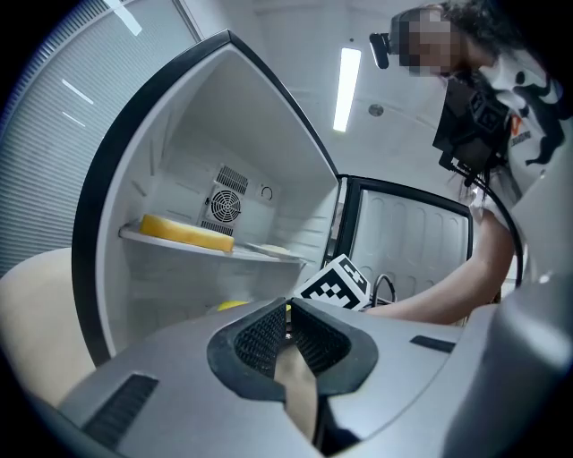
Operator: Distance of the spot at pixel (397, 157) from the lens?
Robot: 2.373m
Operator: Taking 0.31m as the threshold, is the yellow block at pixel (186, 233) beyond it from the camera? (yes/no)
Robot: no
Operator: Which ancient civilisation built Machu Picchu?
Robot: The Inca
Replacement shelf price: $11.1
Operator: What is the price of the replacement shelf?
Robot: $11.1
Operator: Estimate how far from the lens the spot at pixel (263, 280) is.
Robot: 0.407m
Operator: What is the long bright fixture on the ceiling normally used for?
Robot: It is used to light the room.
Operator: depth from camera for the spot at pixel (337, 147)
Robot: 2.713m
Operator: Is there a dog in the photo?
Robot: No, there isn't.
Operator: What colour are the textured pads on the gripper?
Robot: Black
